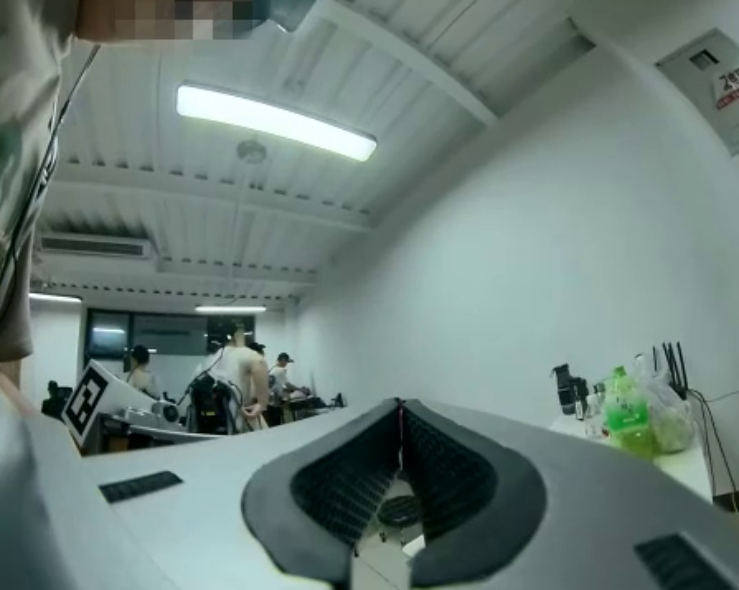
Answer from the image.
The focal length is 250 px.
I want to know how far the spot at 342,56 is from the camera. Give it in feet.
3.8 feet
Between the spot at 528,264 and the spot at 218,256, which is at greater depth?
the spot at 218,256
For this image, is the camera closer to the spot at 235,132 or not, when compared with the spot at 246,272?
yes
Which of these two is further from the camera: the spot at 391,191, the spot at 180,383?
the spot at 180,383
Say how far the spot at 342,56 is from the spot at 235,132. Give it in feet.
3.2 feet
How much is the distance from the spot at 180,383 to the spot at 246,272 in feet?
7.6 feet
